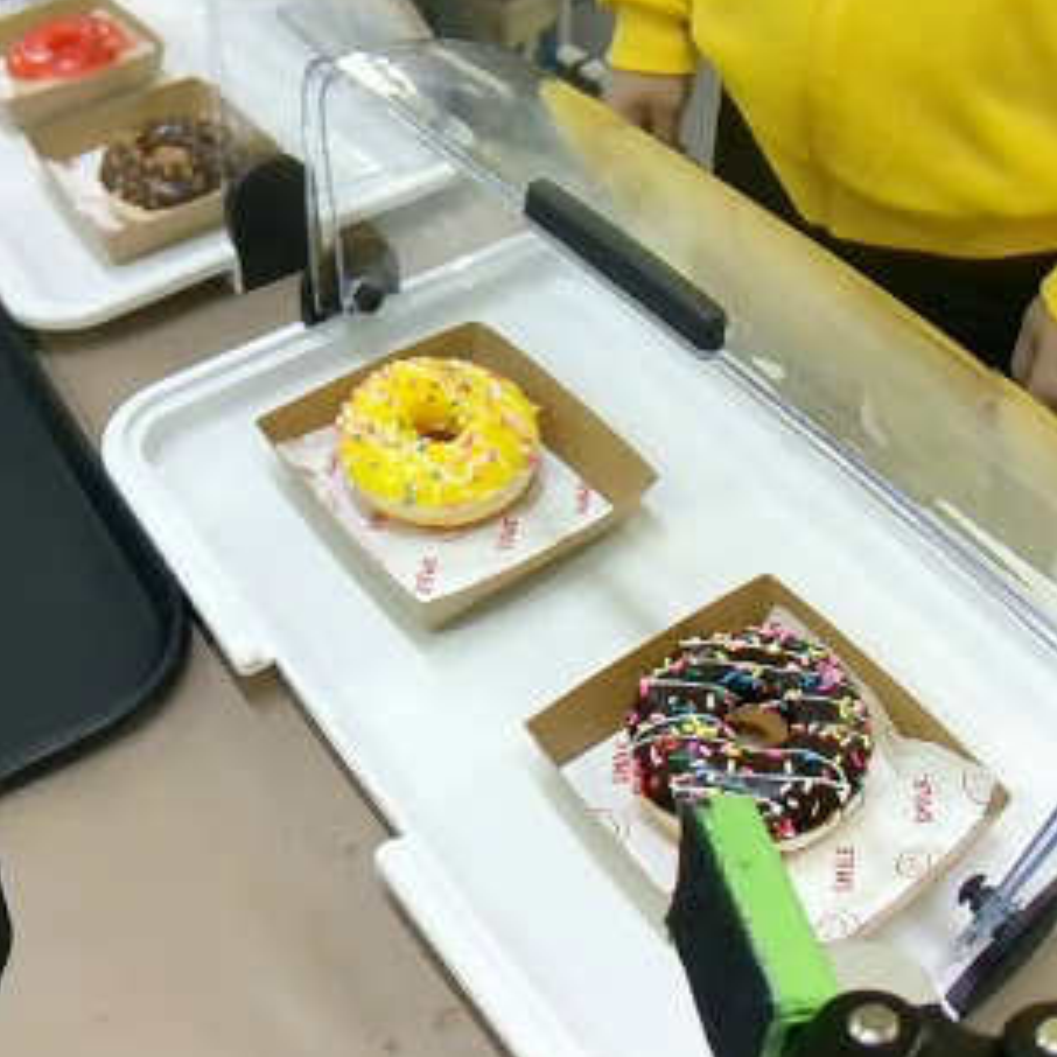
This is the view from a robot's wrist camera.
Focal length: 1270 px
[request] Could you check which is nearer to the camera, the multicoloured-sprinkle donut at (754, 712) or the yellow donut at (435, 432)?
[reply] the multicoloured-sprinkle donut
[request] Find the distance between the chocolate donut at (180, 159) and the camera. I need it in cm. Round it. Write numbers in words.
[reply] seventy-seven centimetres
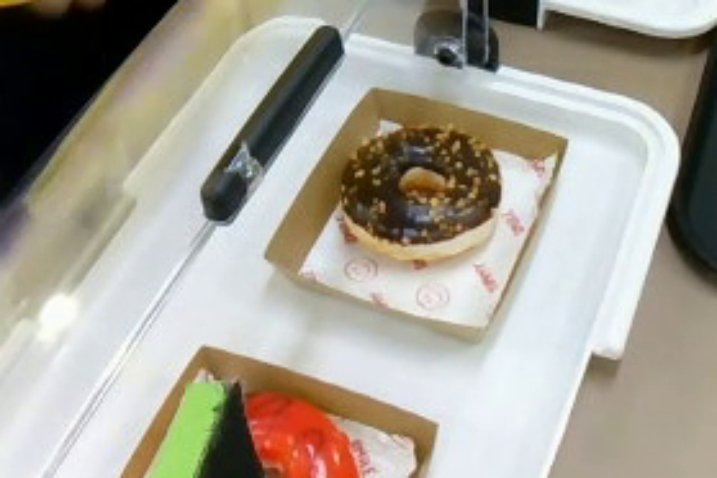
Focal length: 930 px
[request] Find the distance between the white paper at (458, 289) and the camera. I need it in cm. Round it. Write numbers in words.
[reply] fifty-one centimetres
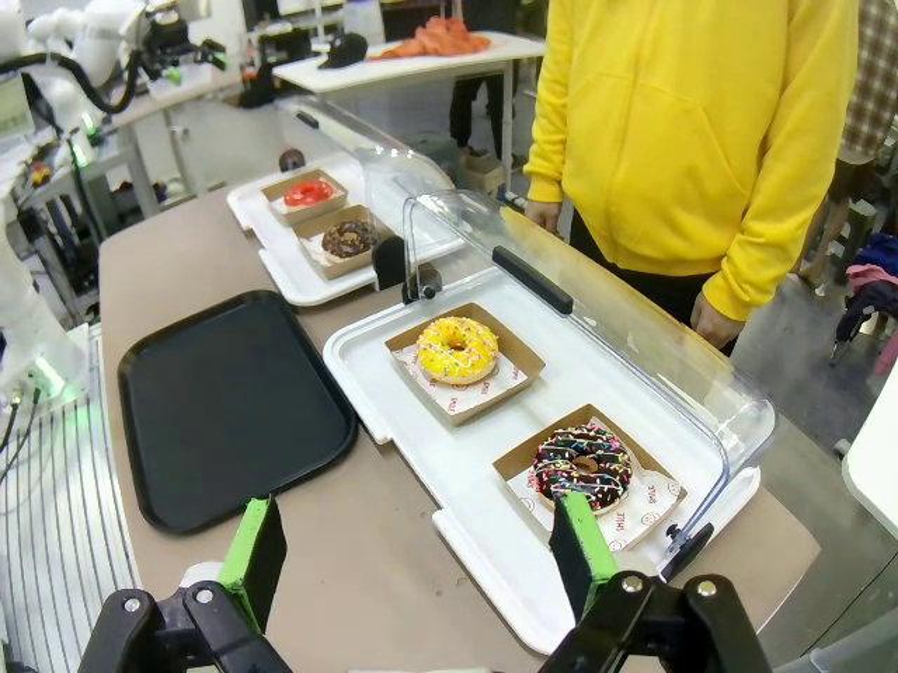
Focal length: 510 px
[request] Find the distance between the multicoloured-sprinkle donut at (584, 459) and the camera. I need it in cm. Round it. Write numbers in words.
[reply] forty-five centimetres
